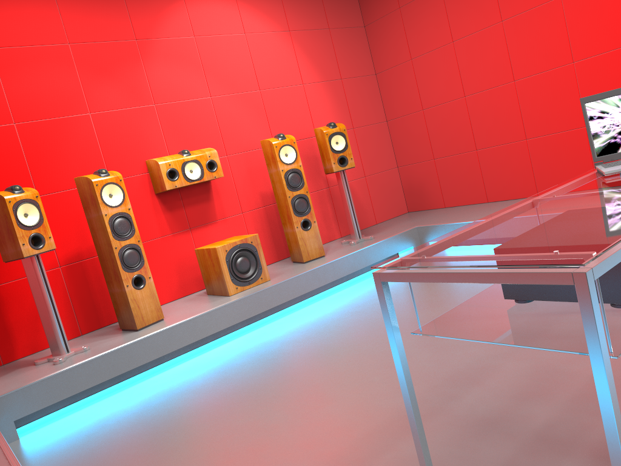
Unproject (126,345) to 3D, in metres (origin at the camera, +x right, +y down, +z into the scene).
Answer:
(-1.08, 0.66, 3.15)

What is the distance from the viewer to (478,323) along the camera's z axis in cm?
140

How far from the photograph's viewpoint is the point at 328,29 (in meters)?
5.29

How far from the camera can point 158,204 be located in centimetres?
414

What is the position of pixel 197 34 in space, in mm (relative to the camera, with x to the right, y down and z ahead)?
(-931, -1634, 4426)

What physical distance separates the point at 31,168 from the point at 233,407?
226cm

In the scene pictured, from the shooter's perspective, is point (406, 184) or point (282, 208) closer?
point (282, 208)

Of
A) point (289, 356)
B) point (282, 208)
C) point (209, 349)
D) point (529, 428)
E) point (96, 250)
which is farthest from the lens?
point (282, 208)

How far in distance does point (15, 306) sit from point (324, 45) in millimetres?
3553

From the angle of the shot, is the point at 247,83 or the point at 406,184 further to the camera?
the point at 406,184

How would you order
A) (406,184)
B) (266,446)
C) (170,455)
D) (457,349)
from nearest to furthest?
1. (266,446)
2. (170,455)
3. (457,349)
4. (406,184)

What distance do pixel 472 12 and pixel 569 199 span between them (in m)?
3.56

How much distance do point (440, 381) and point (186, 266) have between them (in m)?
2.57

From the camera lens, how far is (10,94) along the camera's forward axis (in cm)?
357

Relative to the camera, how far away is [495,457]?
1616 millimetres

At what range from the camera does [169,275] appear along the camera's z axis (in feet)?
13.6

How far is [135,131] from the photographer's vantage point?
4067 mm

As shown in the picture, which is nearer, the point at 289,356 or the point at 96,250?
the point at 289,356

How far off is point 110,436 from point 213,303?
1.30 meters

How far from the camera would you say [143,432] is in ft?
8.11

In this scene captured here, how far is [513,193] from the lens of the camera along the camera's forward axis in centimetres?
481

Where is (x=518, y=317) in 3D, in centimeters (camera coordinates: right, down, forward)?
(53, 21, 136)

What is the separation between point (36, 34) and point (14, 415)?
2.50 m
